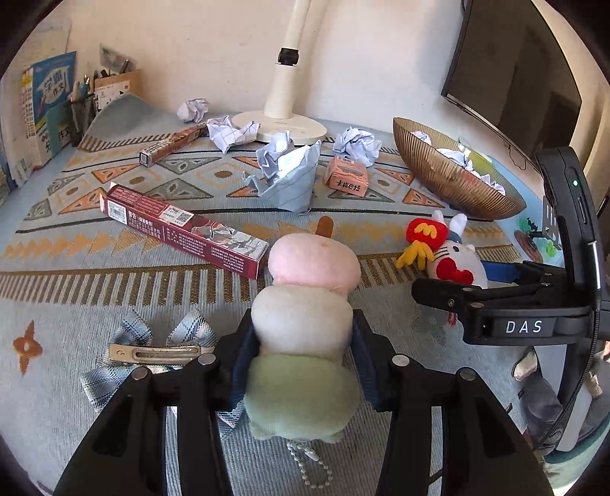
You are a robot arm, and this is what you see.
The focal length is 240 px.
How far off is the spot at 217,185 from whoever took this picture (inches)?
8.3 inches.

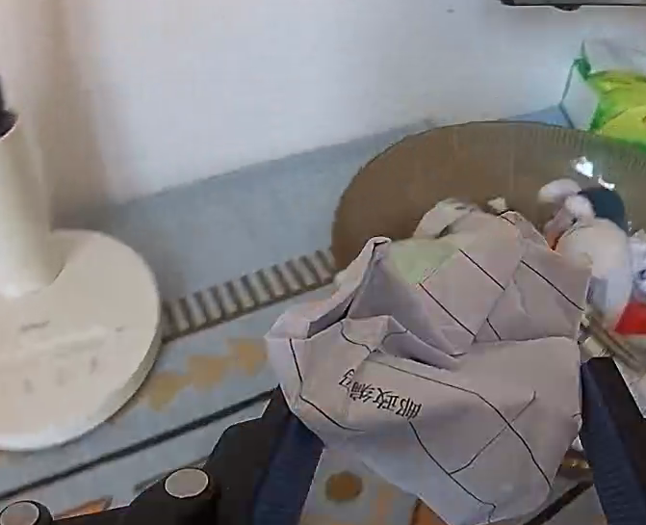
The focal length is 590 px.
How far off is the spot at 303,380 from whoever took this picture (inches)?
3.9 inches.

